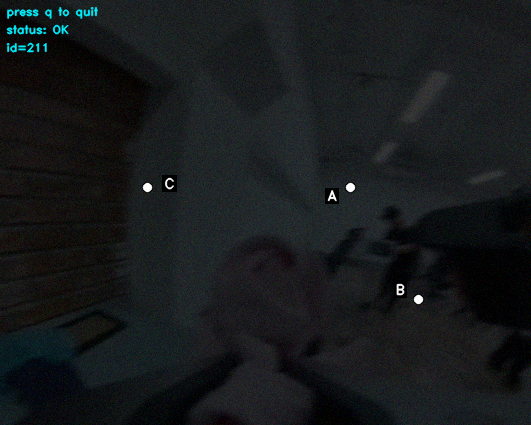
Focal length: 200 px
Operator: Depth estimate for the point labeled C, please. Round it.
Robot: ~55cm
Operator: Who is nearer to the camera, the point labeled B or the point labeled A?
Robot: the point labeled B
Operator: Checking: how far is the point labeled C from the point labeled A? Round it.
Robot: ~513cm
